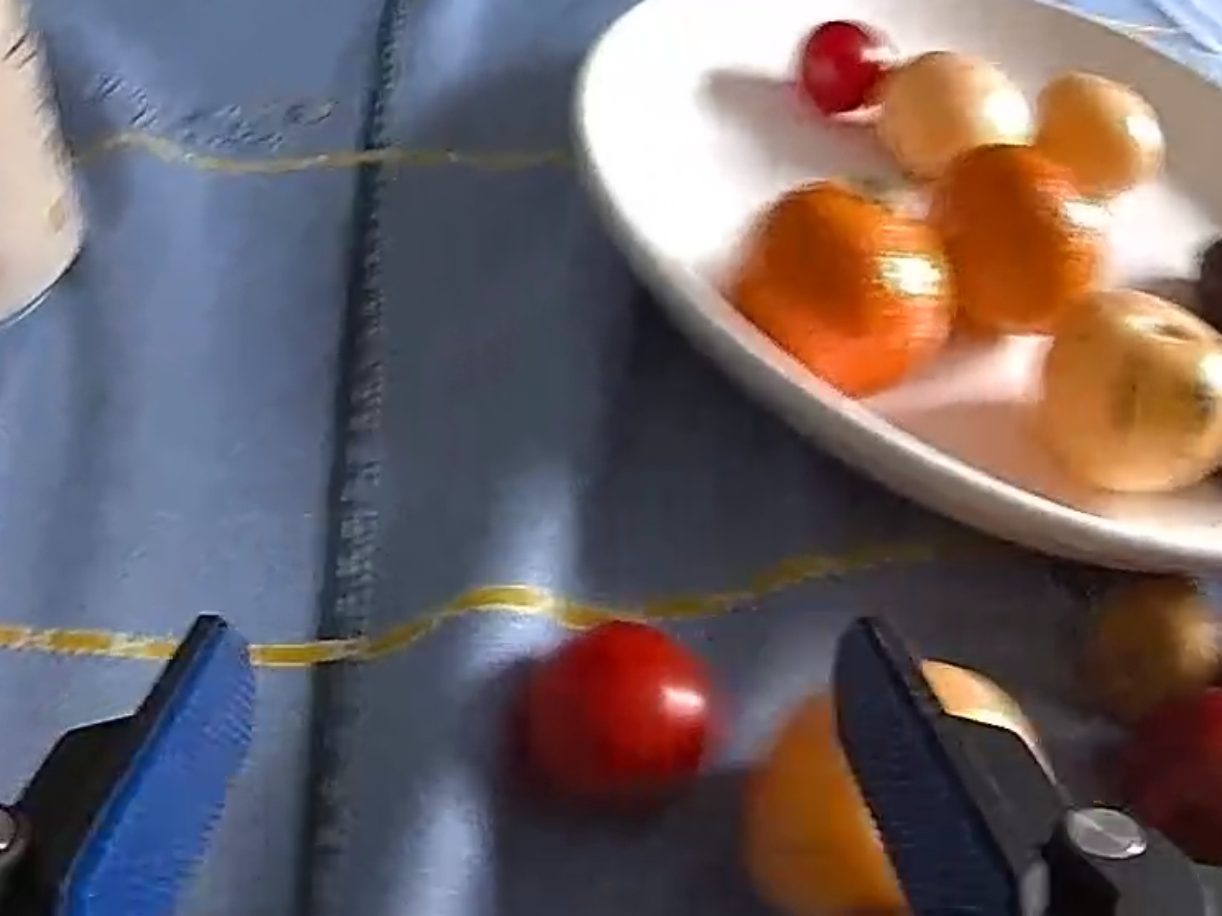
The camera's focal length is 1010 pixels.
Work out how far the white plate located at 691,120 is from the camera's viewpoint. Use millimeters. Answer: 282mm
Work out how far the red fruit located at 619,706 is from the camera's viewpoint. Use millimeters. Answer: 145mm
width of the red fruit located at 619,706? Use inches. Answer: 1.2in
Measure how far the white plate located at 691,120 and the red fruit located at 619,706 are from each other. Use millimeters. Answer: 185mm
